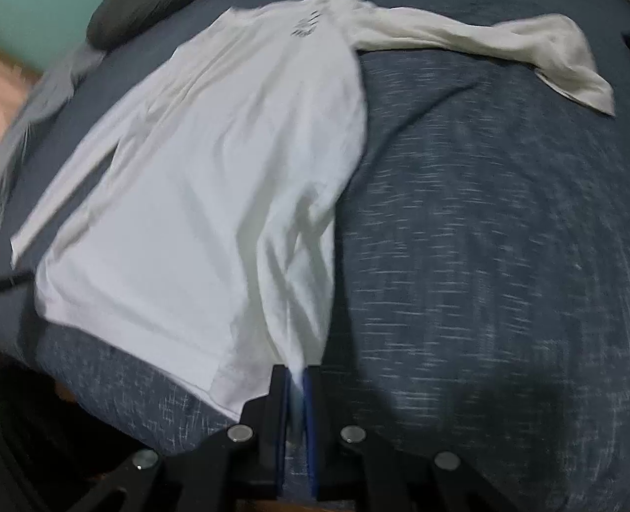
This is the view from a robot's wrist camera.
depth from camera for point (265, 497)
roughly 5.9 cm
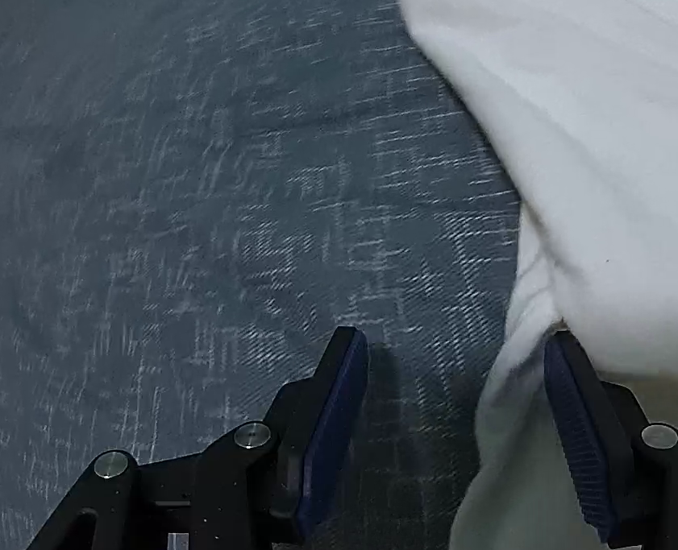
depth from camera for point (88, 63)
roughly 28.0 cm
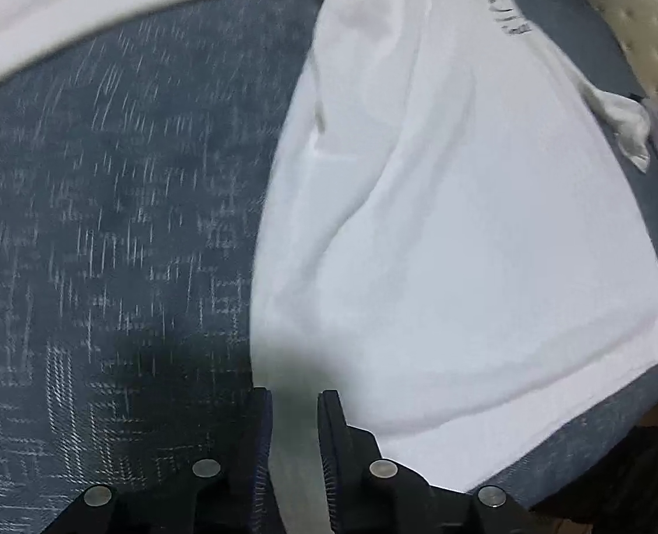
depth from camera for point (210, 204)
roughly 14.1 cm
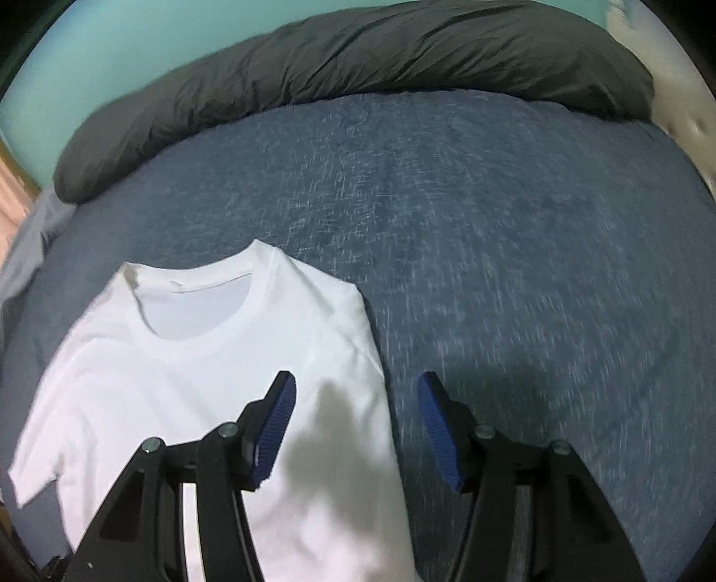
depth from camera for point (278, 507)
roughly 12.4 cm
